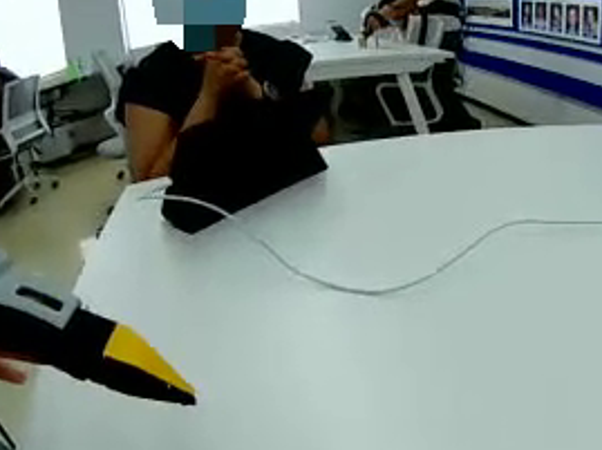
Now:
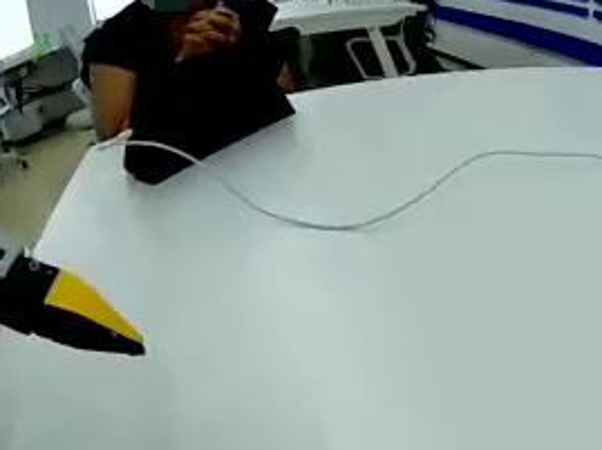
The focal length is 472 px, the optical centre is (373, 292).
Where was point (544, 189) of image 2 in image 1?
[562, 257]
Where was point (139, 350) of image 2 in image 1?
[191, 400]
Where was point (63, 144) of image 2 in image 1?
[93, 169]
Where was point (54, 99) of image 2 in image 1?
[86, 124]
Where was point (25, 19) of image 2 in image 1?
[60, 42]
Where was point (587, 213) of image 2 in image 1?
[600, 283]
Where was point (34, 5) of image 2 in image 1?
[69, 29]
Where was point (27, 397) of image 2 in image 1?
[69, 433]
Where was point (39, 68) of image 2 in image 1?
[71, 91]
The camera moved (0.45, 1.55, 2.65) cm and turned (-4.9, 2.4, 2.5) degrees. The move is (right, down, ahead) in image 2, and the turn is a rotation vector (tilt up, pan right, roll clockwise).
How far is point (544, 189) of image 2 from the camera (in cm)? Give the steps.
Match in image 1: (562, 257)
Lens distortion: too large to triangulate
Estimated depth ≈ 38.9 cm
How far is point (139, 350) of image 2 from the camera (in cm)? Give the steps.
Match in image 1: (191, 400)
Lens distortion: too large to triangulate
Estimated depth ≈ 17.9 cm
